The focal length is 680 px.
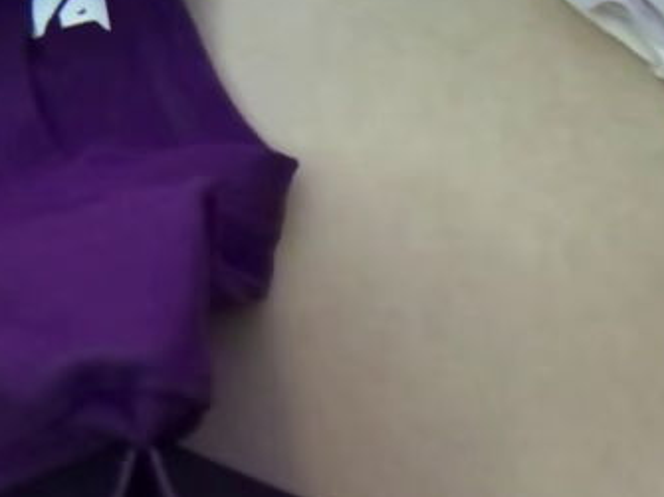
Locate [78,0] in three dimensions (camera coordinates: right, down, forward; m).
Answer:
(-0.084, -0.088, 0.215)

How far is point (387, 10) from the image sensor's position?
24.3 cm

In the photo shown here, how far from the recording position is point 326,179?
21.8 cm

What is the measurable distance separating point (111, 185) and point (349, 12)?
11.0 cm

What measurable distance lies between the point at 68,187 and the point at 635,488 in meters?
0.20

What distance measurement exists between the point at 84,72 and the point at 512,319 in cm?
16.0

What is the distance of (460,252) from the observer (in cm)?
21.2

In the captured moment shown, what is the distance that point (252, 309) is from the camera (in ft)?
0.67

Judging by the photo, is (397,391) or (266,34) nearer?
(397,391)

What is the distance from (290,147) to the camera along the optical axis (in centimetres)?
22.2

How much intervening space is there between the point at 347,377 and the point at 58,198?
0.10m

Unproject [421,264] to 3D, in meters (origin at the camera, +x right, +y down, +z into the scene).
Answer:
(0.028, 0.005, 0.210)

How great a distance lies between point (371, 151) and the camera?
8.76 inches

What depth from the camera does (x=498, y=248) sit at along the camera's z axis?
0.698 ft

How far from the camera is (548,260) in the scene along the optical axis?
212 mm

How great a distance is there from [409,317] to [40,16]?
0.526 feet

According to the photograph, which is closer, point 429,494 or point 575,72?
point 429,494

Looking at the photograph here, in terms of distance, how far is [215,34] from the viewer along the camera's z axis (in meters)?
0.24

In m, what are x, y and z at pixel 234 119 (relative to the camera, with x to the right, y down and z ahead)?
(-0.031, -0.042, 0.219)

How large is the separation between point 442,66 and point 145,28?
4.10 inches
